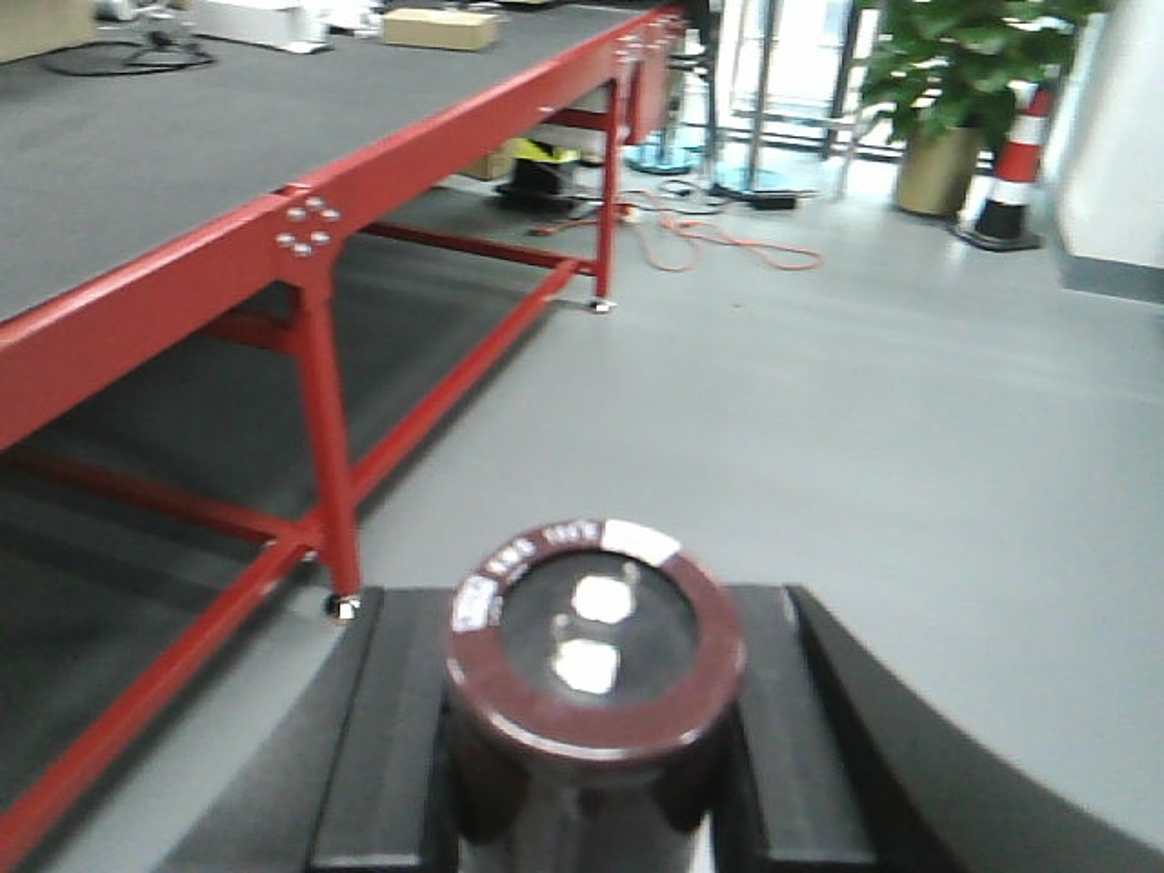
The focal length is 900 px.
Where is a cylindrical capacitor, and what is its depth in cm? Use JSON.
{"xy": [595, 646], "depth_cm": 9.4}
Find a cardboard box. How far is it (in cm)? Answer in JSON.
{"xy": [430, 28], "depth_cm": 197.1}
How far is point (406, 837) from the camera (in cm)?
7.9
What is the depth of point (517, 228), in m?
3.07
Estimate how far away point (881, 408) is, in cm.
217.5
